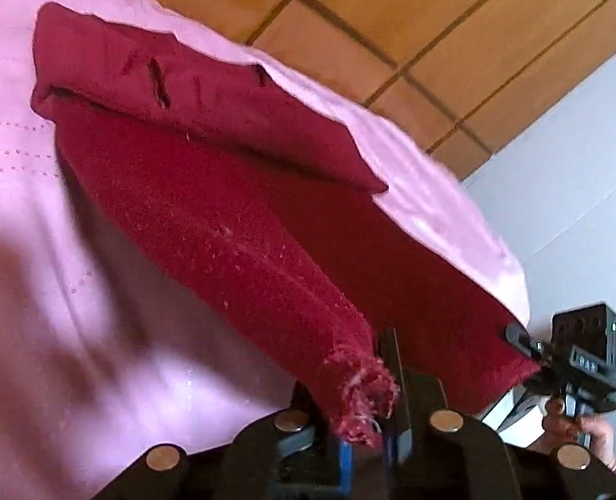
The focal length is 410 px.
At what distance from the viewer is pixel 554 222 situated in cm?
126.4

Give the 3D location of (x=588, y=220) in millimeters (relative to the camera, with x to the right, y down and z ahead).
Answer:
(968, -100, 1185)

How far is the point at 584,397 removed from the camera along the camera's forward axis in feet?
1.222

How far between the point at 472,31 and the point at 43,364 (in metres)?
1.060

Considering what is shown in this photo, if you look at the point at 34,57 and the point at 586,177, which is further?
the point at 586,177

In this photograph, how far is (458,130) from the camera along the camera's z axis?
1.219 meters

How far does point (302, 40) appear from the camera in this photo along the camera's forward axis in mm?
754

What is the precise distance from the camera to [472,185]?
57.12 inches

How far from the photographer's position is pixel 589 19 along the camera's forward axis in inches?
36.03

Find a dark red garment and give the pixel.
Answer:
[202, 169]

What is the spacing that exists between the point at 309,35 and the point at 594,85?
111.7 cm

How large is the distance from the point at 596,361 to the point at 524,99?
113.7cm

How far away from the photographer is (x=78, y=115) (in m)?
0.285

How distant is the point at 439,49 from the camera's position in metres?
0.892

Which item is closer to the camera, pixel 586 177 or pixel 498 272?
pixel 498 272

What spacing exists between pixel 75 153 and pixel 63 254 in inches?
3.12

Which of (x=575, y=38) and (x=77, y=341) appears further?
(x=575, y=38)

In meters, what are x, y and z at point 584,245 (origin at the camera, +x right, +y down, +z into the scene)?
(0.952, -0.012, 1.196)
